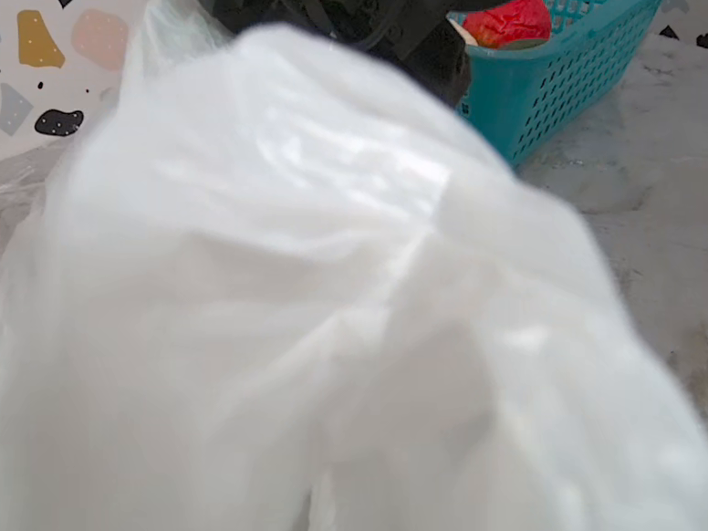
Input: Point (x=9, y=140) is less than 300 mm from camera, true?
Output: no
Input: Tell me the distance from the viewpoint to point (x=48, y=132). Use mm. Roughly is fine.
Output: roughly 611 mm
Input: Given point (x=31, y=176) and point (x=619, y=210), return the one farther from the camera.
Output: point (x=31, y=176)
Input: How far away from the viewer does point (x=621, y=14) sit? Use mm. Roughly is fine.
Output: roughly 431 mm
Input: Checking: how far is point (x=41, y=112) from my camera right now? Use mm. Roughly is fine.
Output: roughly 601 mm
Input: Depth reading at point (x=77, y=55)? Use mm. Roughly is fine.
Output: roughly 599 mm
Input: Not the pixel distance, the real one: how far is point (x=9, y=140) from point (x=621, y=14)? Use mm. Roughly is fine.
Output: roughly 544 mm
